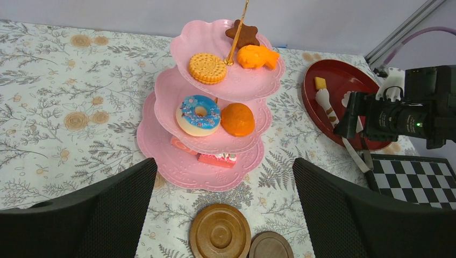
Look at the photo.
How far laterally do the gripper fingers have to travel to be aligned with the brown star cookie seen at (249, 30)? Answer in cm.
right 3.1 centimeters
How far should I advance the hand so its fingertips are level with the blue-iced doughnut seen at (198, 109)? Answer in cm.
about 17.3 centimeters
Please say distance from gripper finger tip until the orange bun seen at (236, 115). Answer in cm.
about 23.2 centimeters
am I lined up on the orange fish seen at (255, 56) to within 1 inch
no
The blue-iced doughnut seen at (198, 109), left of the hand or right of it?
left
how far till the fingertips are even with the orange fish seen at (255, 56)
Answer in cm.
about 19.8 centimeters
